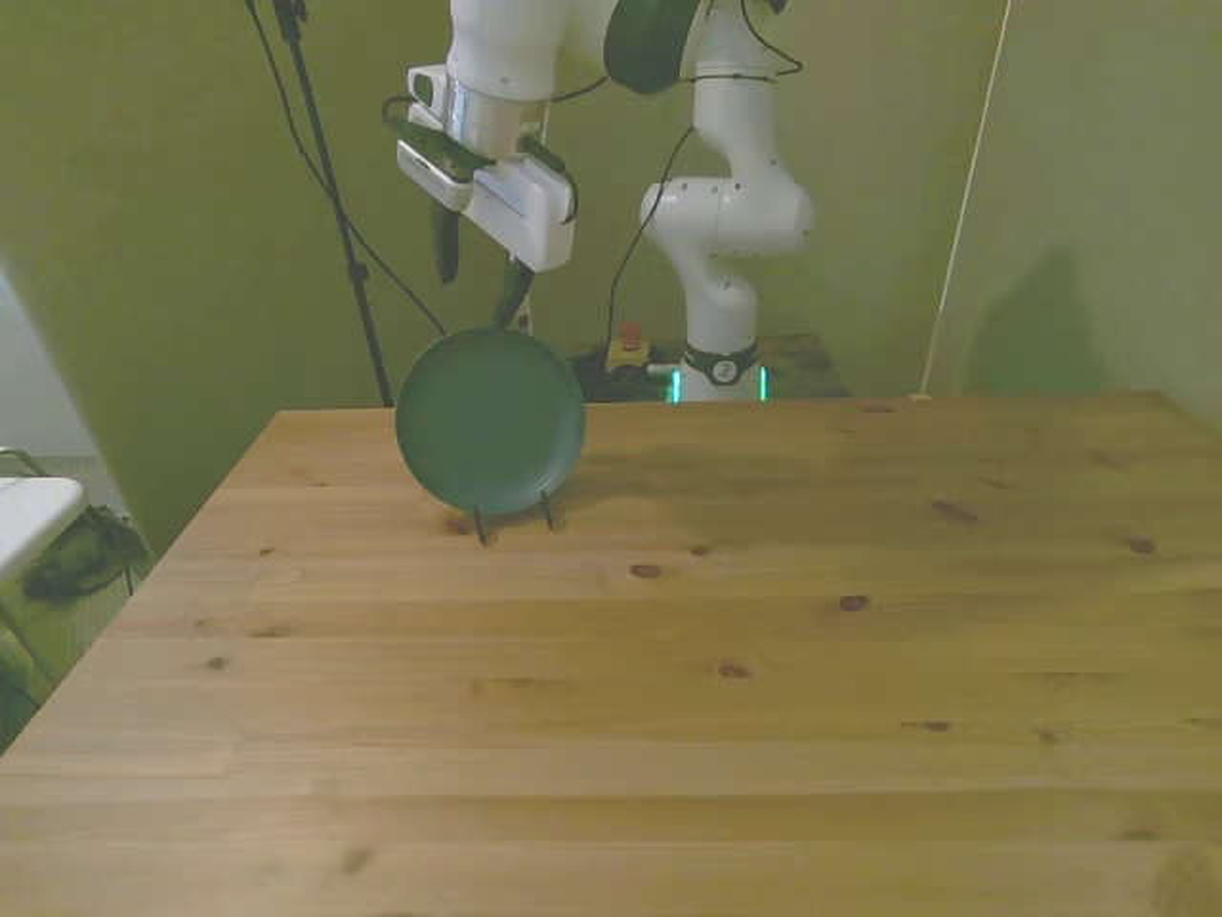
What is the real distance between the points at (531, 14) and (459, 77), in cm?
7.5
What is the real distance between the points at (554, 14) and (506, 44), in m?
0.041
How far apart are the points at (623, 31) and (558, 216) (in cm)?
14.7
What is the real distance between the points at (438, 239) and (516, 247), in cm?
13.3
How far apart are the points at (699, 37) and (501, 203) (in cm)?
20.8
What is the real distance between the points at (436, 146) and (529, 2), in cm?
17.8
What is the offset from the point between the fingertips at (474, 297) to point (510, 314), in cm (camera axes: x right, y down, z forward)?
3.9, 2.1, -2.1
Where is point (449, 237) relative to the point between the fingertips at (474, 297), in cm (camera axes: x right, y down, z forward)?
-2.1, -5.4, -2.0
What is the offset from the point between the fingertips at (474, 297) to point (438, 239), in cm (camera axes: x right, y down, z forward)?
-3.3, -5.3, -1.6
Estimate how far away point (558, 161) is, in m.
0.590
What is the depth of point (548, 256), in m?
0.630
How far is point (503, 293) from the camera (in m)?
0.698
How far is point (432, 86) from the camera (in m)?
0.610
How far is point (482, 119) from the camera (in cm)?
58.2
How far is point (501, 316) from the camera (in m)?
0.723
